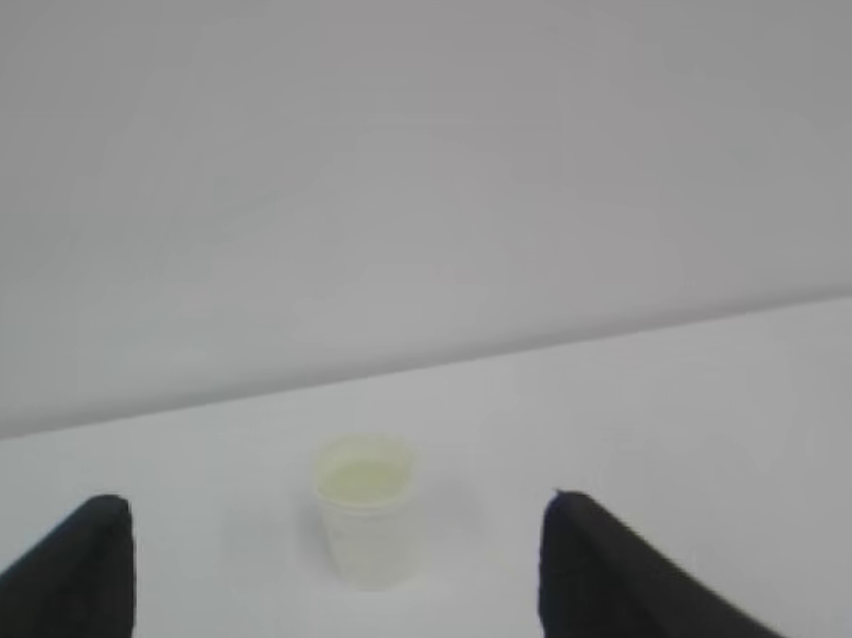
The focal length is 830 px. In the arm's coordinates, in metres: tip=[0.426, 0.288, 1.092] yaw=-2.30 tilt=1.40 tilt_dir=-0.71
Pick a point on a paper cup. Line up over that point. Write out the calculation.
Paper cup: at (366, 510)
Going straight down, the gripper lands: below the image
Offset right in the image ≈ 0.003 m
Offset up in the image ≈ 0.265 m
Image right, in the arm's axes = (cos(yaw), sin(yaw)) = (cos(-2.30), sin(-2.30)) = (-0.666, -0.746)
Image up, in the arm's axes = (-sin(yaw), cos(yaw)) = (0.746, -0.666)
Move = offset right * image right + offset up * image up = 0.003 * (-0.666, -0.746) + 0.265 * (0.746, -0.666) = (0.196, -0.179) m
New position = tip + move = (0.426, 0.288) + (0.196, -0.179) = (0.622, 0.109) m
Distance to move = sqrt(0.196^2 + (-0.179)^2) = 0.265 m
Already lined up (within 0.02 m)? 0.265 >= 0.02, so no
